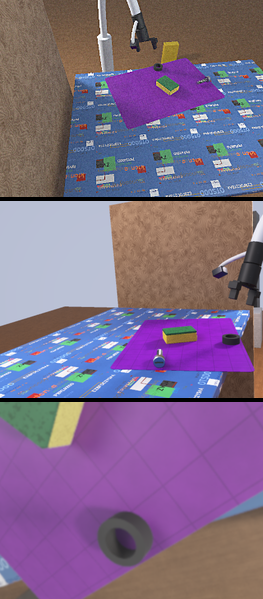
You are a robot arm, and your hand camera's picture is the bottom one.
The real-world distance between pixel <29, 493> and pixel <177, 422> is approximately 0.179 m.
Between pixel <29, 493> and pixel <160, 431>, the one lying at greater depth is pixel <29, 493>.
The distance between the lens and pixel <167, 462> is 0.191 m.
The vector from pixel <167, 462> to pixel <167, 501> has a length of 0.032 m.
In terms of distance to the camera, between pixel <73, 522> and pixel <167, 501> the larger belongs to pixel <73, 522>.
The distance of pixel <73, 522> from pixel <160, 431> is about 0.134 m.
